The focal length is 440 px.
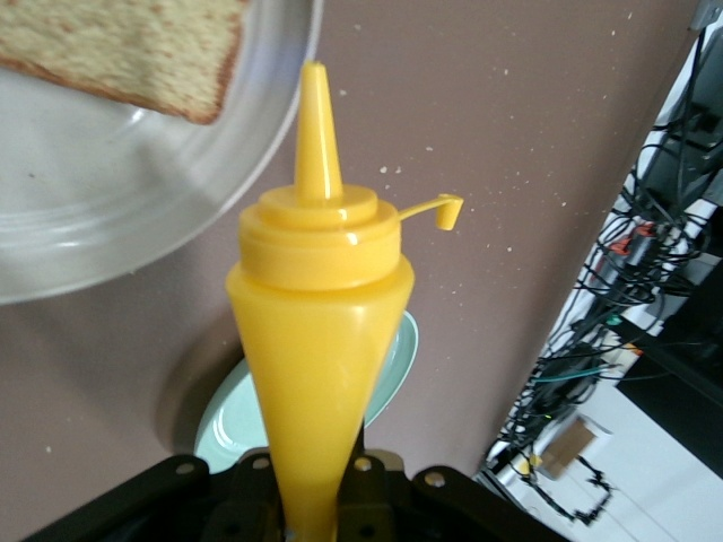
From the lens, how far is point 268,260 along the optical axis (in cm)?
8.9

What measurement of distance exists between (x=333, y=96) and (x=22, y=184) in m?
0.140

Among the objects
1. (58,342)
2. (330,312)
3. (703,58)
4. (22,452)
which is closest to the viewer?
(330,312)

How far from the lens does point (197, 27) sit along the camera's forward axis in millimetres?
141

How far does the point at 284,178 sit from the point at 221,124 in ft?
0.182

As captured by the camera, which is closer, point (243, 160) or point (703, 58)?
point (243, 160)

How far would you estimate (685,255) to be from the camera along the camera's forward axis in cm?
73.9

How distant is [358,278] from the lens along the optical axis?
0.300 feet

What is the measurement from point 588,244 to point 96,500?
0.651m

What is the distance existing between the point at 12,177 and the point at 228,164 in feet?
0.249

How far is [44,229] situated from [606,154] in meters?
0.507

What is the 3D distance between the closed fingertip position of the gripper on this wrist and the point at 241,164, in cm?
11.8

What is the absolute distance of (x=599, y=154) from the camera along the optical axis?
463 mm

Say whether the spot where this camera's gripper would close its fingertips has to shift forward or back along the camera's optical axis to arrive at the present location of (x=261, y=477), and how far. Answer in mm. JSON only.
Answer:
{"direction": "back", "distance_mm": 52}

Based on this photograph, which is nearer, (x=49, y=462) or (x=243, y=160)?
(x=243, y=160)

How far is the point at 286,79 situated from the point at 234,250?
0.099 metres

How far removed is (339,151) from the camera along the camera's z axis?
24.6 centimetres

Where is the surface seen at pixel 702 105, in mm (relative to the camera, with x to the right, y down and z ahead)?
(401, -199, 514)

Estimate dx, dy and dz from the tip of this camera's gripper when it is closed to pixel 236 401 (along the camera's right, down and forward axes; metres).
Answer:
(-0.079, 0.031, 0.142)

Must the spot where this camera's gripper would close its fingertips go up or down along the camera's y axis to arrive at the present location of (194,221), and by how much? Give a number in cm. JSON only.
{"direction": "up", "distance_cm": 8.2}

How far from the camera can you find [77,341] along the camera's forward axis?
0.213 metres

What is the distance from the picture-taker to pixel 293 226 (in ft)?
0.293

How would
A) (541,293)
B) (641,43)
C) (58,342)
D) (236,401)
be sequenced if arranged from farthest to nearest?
(541,293)
(641,43)
(236,401)
(58,342)

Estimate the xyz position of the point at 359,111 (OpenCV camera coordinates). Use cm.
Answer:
(-0.3, -8.9, 23.9)

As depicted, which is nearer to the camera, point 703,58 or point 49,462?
point 49,462

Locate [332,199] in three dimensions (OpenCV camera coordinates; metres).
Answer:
(-0.007, -0.016, 0.093)

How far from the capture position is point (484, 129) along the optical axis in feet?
1.037
